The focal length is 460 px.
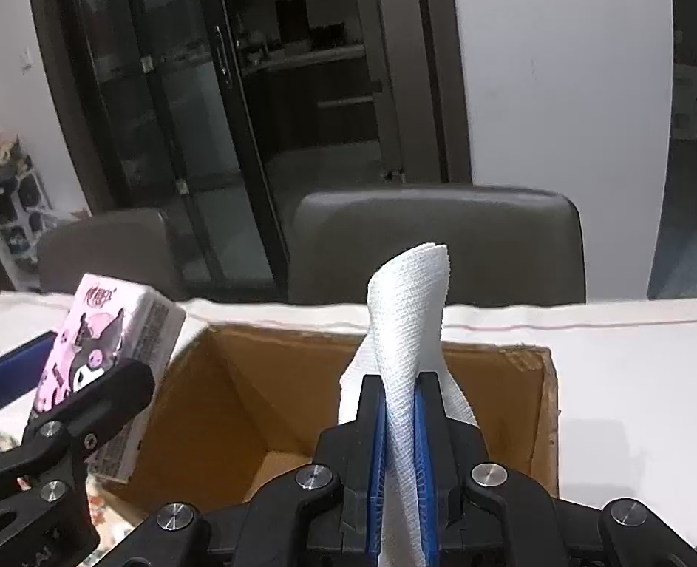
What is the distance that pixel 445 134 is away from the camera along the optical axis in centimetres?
118.7

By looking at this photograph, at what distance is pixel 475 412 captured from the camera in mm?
267

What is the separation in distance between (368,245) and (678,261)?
1663 millimetres

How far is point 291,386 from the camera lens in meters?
0.31

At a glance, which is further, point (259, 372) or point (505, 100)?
point (505, 100)

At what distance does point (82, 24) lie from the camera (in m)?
1.35

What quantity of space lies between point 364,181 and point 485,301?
222.8cm

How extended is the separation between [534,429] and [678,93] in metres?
3.32

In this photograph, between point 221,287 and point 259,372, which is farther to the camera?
point 221,287

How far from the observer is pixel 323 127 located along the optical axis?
10.569 feet

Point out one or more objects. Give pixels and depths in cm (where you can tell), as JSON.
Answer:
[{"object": "box", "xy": [242, 408], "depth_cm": 34.6}, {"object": "pack", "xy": [109, 342]}, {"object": "white folded cloth", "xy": [410, 342], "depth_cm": 11.5}]

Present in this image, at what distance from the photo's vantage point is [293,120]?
10.691 feet

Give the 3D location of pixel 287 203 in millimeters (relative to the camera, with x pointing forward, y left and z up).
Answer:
(2593, 358, 457)

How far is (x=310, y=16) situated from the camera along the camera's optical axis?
3115mm

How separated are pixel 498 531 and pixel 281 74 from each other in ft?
11.27

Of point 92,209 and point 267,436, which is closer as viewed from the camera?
point 267,436

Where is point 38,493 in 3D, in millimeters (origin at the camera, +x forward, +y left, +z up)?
(84, 77, -51)

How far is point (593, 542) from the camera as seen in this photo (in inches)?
2.29
